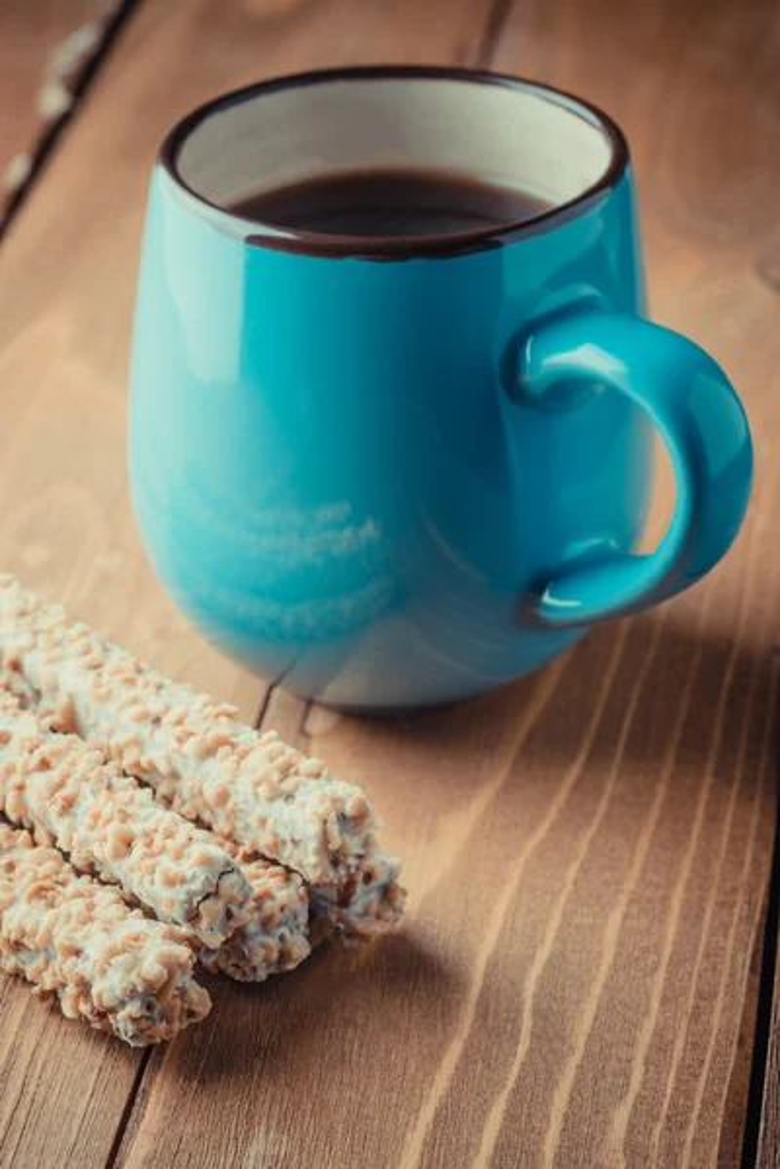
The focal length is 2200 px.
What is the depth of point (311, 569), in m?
0.412
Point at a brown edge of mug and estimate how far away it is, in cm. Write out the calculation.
Location: (396, 244)
Edge pixels: (166, 174), (626, 166)
Apparent span = sqrt((626 - 166)^2 + (174 - 166)^2) = 460 px
Real span ≈ 8.1 cm
Distance from the camera = focal length * real span / apparent span = 2200 * 8.1 / 460 = 38.7 cm
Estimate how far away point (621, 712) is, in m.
0.455
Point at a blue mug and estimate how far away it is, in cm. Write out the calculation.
Location: (412, 394)
Edge pixels: (277, 84), (529, 669)
Apparent span = sqrt((529 - 277)^2 + (669 - 84)^2) = 637 px
Real span ≈ 11.8 cm
Distance from the camera = focal length * real span / apparent span = 2200 * 11.8 / 637 = 40.8 cm
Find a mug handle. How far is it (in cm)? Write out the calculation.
Location: (685, 435)
Edge pixels: (630, 318), (662, 599)
Apparent span = sqrt((662 - 630)^2 + (599 - 318)^2) = 283 px
Real span ≈ 4.9 cm
Distance from the camera = focal length * real span / apparent span = 2200 * 4.9 / 283 = 38.1 cm
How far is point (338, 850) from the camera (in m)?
0.379
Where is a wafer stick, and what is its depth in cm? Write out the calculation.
Location: (266, 924)
Edge pixels: (252, 980), (277, 866)
Apparent span = sqrt((277 - 252)^2 + (980 - 866)^2) = 117 px
Real span ≈ 2.0 cm
Distance from the camera = focal length * real span / apparent span = 2200 * 2.0 / 117 = 37.6 cm
